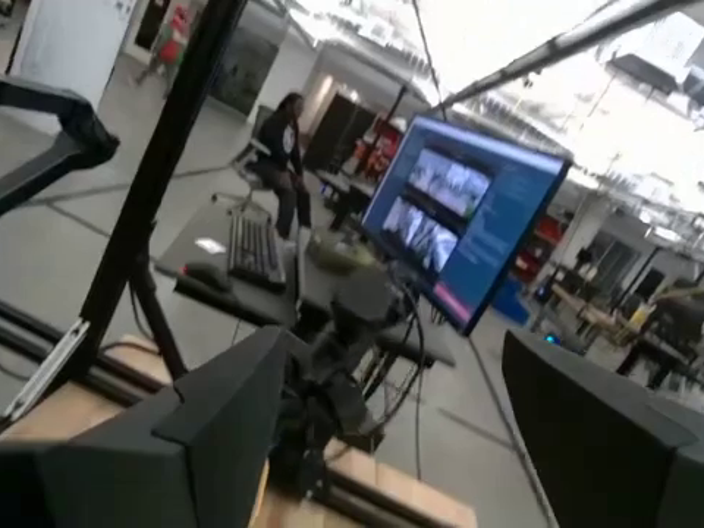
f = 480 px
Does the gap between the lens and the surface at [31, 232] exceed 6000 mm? no
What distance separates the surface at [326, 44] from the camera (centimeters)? Close to 513.8 cm.
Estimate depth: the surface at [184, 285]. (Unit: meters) Roughly 1.113 m.
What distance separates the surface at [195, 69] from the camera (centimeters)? The surface at [195, 69] sits about 60.0 cm away.
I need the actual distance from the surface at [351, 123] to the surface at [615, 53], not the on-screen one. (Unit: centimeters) Around 243.9 cm.
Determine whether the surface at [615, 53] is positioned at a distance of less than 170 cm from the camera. no
